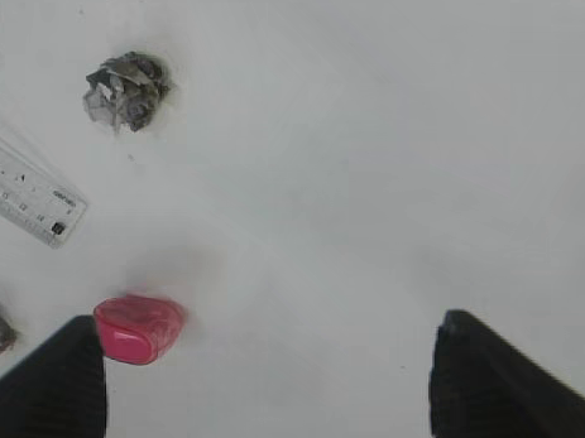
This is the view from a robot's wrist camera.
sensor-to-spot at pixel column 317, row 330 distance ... 31.0 cm
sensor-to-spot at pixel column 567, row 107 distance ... 27.3 cm
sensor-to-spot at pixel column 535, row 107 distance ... 27.5 cm
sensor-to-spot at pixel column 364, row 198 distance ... 29.2 cm
